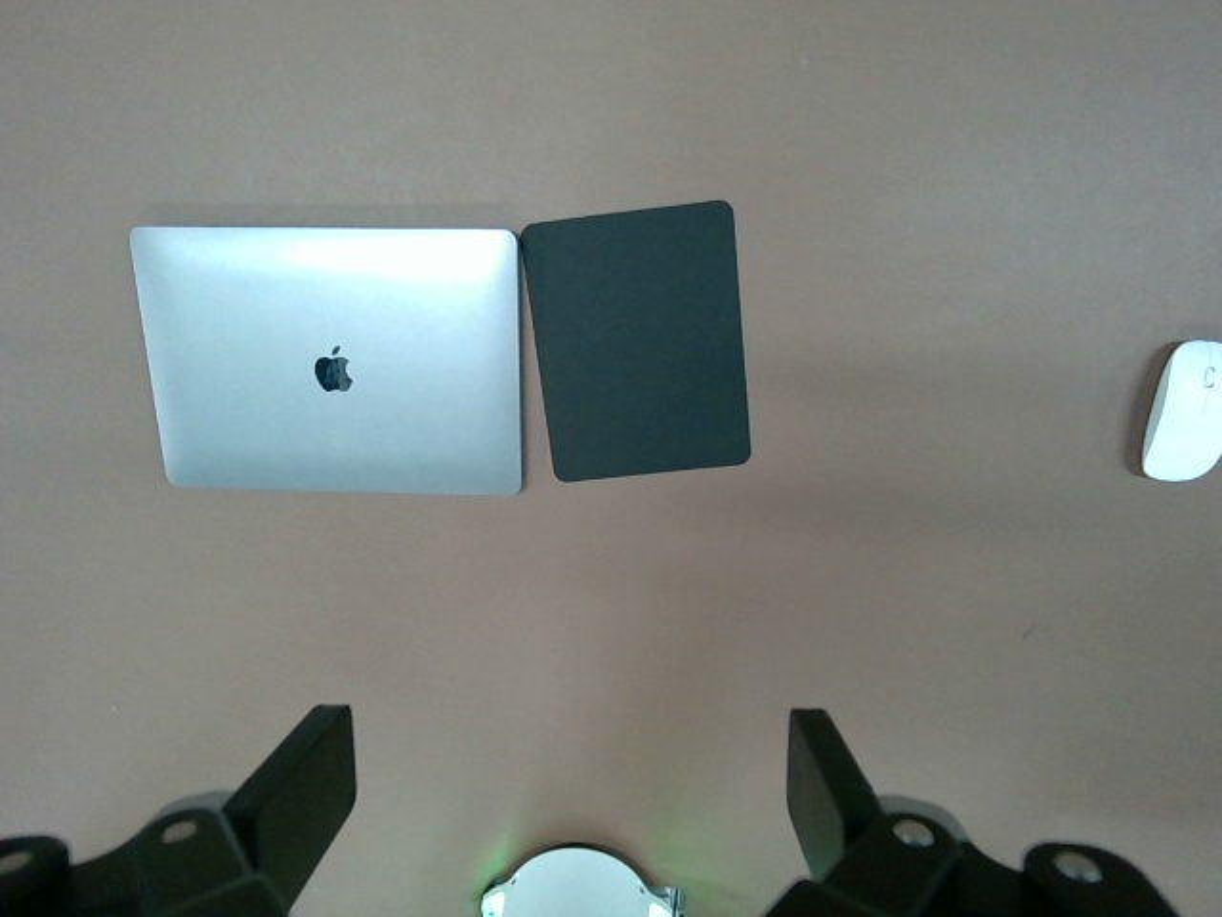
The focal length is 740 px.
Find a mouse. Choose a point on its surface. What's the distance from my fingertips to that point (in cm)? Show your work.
Where the fingertips would meet: at (570, 746), depth: about 16.4 cm
Mouse: at (1184, 411), depth: about 57.0 cm
Forward = object depth - fingertip depth = 57.0 - 16.4 = 40.6 cm
Right of the fingertips: about 45.2 cm
Down from the fingertips: about -10.5 cm
Total distance = sqrt(forward^2 + right^2 + down^2) = sqrt(40.6^2 + 45.2^2 + (-10.5)^2) = 61.7 cm
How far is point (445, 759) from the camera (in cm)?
69.4
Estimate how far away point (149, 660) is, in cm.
67.4
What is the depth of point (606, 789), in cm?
69.9
